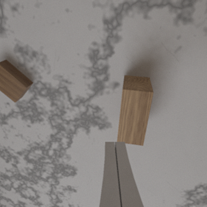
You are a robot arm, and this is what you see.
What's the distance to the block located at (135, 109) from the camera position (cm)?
20.2

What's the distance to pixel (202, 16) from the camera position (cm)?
19.7

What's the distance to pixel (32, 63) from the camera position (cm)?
24.8

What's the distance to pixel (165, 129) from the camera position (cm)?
26.5

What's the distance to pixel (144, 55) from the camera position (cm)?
22.3

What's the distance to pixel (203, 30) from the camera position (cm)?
20.3

